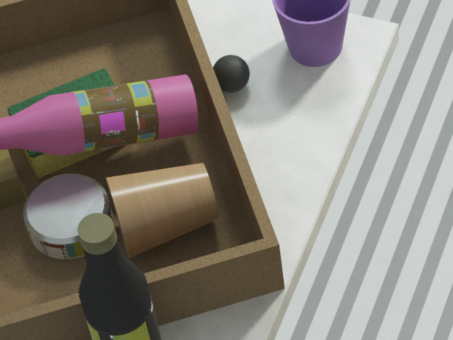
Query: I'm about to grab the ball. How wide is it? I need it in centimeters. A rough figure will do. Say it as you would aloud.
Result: three centimetres
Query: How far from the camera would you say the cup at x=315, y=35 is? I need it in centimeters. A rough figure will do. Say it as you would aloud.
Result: one hundred sixty-three centimetres
